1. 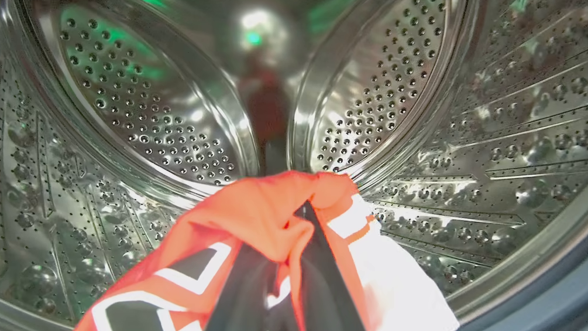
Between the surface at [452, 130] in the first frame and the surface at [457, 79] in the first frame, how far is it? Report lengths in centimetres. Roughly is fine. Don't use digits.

Six centimetres.

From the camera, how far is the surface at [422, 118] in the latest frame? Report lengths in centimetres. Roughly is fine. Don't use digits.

Thirty-five centimetres.

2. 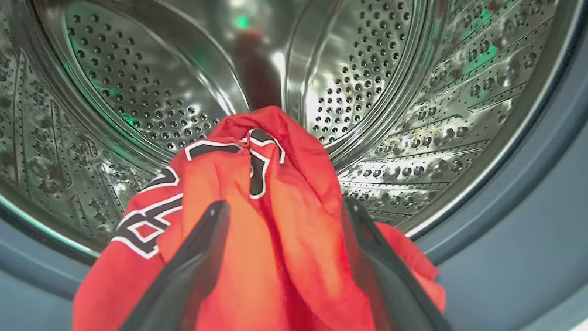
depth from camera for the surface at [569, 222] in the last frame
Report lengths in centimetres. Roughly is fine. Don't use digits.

Twelve centimetres.

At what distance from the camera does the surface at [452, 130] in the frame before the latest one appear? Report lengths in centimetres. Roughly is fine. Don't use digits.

Thirty-three centimetres.

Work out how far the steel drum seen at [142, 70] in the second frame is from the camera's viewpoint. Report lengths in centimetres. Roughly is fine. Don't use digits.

Thirty-six centimetres.

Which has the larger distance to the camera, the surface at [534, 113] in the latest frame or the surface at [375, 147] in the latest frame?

The surface at [375, 147] in the latest frame.

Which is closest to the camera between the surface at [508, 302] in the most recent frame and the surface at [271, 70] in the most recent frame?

The surface at [508, 302] in the most recent frame.

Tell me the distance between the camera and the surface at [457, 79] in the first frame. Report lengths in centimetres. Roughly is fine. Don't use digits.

Thirty-two centimetres.

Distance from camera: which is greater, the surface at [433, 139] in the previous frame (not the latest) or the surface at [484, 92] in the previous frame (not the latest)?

The surface at [433, 139] in the previous frame (not the latest).

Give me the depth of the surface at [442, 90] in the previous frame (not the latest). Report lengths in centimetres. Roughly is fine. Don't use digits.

Thirty-four centimetres.

